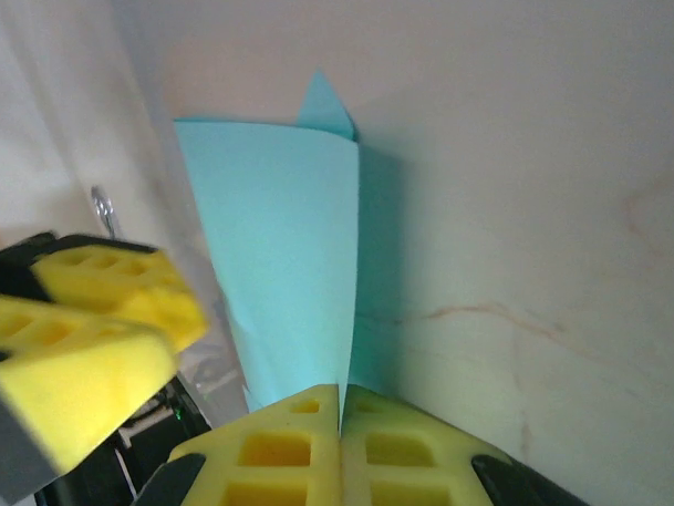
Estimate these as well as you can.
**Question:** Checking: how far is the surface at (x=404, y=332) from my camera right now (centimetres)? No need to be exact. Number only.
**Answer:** 7

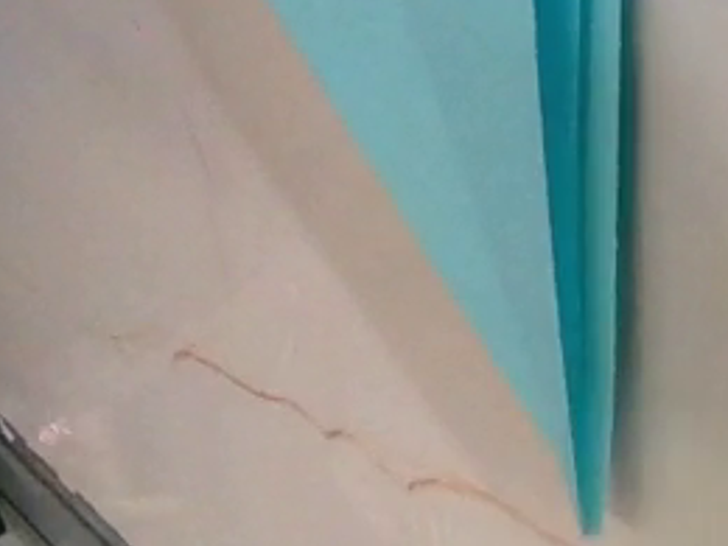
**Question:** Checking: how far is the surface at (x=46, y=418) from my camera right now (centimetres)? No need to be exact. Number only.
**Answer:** 22

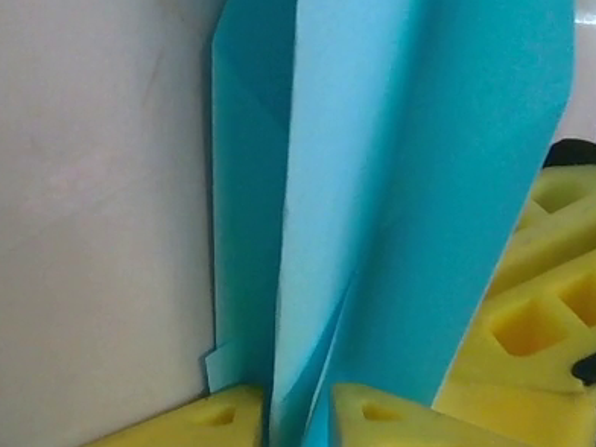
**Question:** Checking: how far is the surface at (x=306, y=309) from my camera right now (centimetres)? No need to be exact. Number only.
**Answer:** 9

